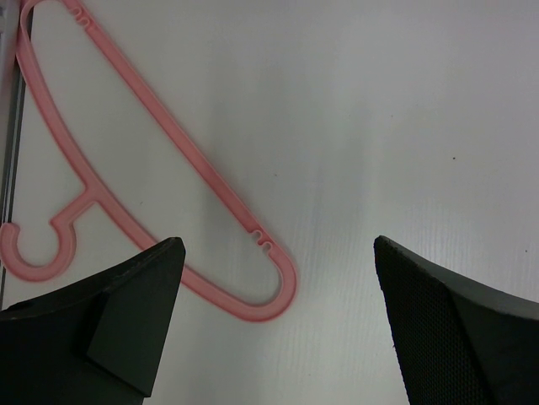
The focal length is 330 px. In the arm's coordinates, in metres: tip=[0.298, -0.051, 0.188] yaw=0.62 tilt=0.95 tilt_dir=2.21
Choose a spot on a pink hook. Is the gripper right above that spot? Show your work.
Pink hook: pixel (96, 191)
Spot straight below the gripper: (283, 236)
Gap right in the picture ~ -0.189 m
Gap up in the picture ~ 0.045 m
Picture right, in the arm's axes = (cos(yaw), sin(yaw)) = (cos(0.62), sin(0.62)) = (0.814, 0.581)
Picture up, in the arm's axes = (-sin(yaw), cos(yaw)) = (-0.581, 0.814)
Move = gap right * picture right + gap up * picture up = -0.189 * (0.814, 0.581) + 0.045 * (-0.581, 0.814) = (-0.180, -0.073) m
New position = tip + move = (0.298, -0.051) + (-0.180, -0.073) = (0.118, -0.124) m
Length of the move = sqrt((-0.180)**2 + (-0.073)**2) = 0.194 m
Lined up (within 0.02 m)? 0.194 >= 0.02, so no
